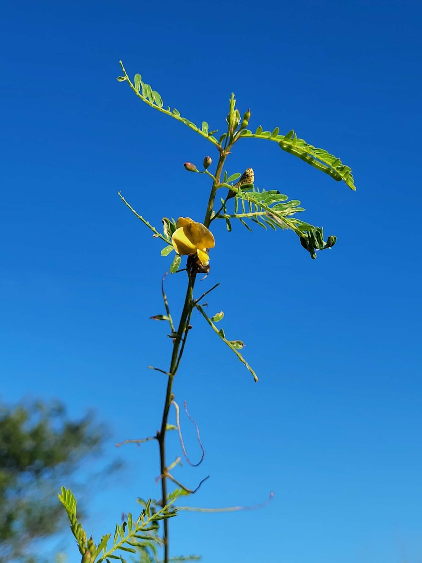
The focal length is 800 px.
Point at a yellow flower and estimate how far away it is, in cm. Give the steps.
Location: (192, 239)
Opposite edges: (177, 219), (208, 256)
Size in pixels = √((208 - 177)² + (256 - 219)²) = 48 px
True size ≈ 1.8 cm
Depth = focal length × true size / size in pixels = 800 × 1.8 / 48 = 30.0 cm
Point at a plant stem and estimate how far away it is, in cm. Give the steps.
Location: (214, 188)
Opposite edges: (205, 226), (224, 151)
Size in pixels = √((224 - 205)² + (226 - 151)²) = 77 px
True size ≈ 3.0 cm
Depth = focal length × true size / size in pixels = 800 × 3.0 / 77 = 31.2 cm
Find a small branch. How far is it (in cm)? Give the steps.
Location: (167, 111)
Opposite edges: (119, 62), (218, 147)
Size in pixels = √((218 - 119)² + (147 - 62)²) = 130 px
True size ≈ 5.3 cm
Depth = focal length × true size / size in pixels = 800 × 5.3 / 130 = 32.6 cm
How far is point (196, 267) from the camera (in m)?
0.302
